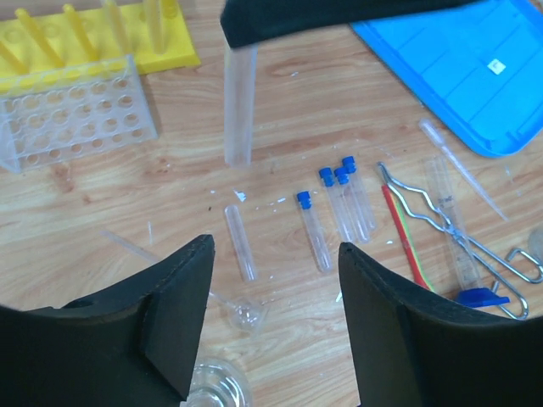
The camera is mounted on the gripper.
Estimate the position of the test tube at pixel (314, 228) with respect to the gripper's fingertips: three numbers x, y, z in centimetres, camera axes x right, y down, z forward.
[3.9, 0.4, 19.2]
